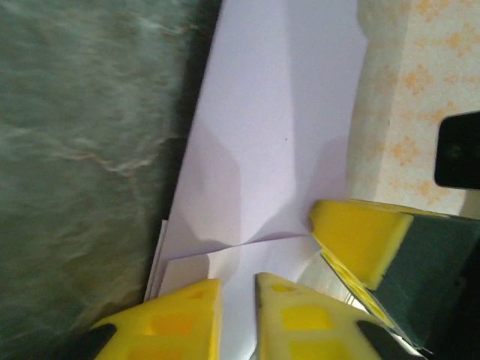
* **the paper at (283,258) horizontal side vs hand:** right
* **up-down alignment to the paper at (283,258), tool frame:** down 2.1 cm
